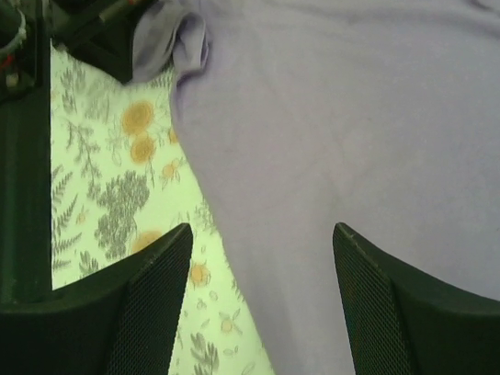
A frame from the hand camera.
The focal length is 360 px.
How far off is the purple cloth at (381,102) from the hand's fingertips? No need to be exact. Don't use digits.

twenty centimetres

